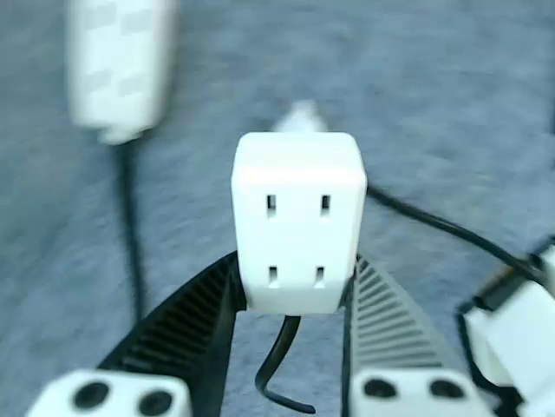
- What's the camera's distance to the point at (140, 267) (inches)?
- 8.2in from the camera.
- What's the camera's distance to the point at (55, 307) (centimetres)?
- Approximately 21.8cm.
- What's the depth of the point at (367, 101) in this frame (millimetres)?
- 176mm.
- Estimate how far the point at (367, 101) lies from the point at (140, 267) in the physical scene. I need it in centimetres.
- It's about 14.2cm.
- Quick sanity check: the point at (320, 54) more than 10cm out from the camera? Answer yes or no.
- yes
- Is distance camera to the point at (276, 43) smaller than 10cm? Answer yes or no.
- no
